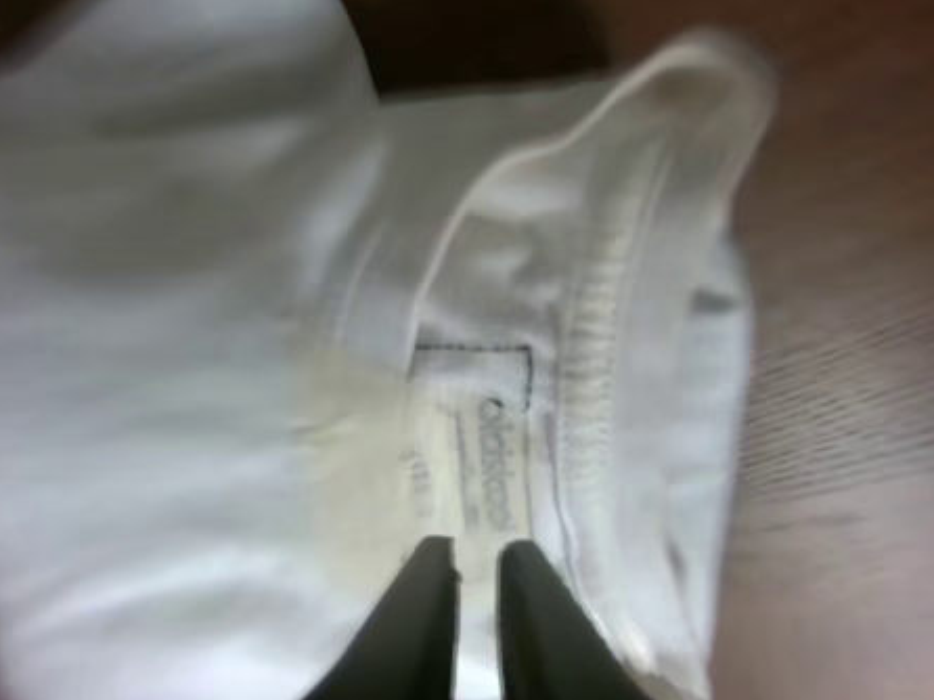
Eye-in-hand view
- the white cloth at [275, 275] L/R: left
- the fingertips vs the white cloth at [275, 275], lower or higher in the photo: lower
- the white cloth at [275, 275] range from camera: 199mm
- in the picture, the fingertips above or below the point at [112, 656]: above
